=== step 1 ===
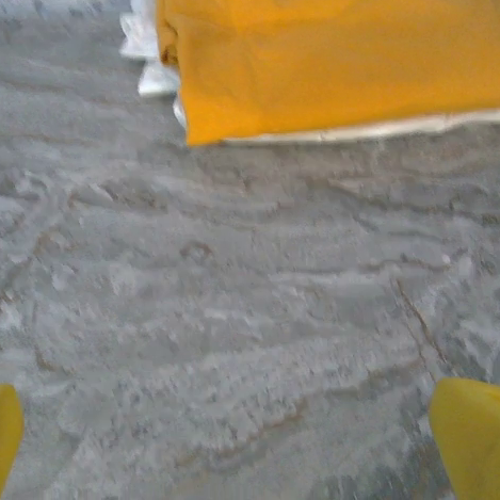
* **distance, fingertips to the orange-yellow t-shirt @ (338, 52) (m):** 0.23
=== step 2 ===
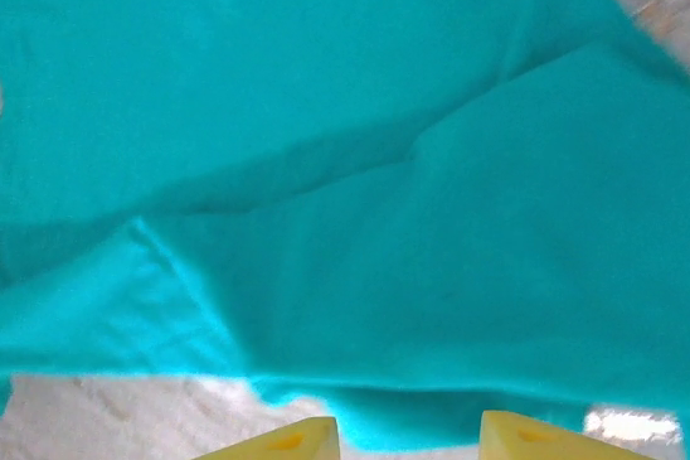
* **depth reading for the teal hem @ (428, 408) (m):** 0.21
